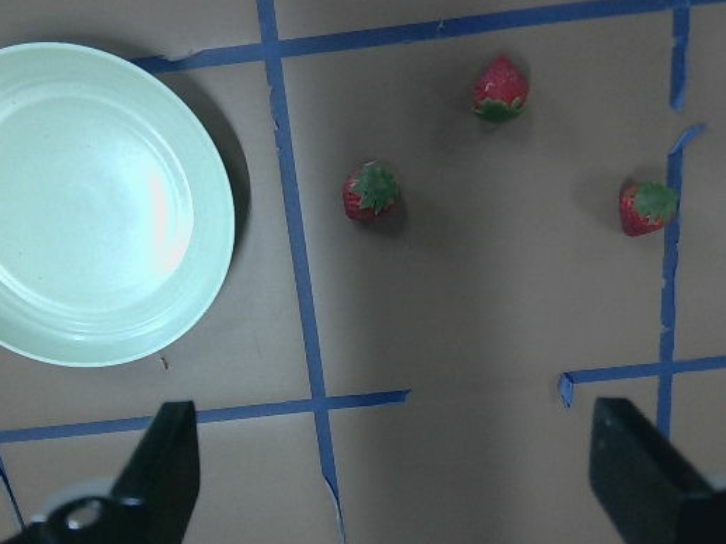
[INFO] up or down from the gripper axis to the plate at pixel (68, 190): Up
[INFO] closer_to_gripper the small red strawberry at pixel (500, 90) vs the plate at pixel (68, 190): The small red strawberry
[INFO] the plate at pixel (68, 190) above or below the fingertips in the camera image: Above
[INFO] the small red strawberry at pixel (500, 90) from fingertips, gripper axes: 0.069 m to the right / 0.086 m up / 0.227 m forward
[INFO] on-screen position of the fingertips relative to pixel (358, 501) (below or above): Above
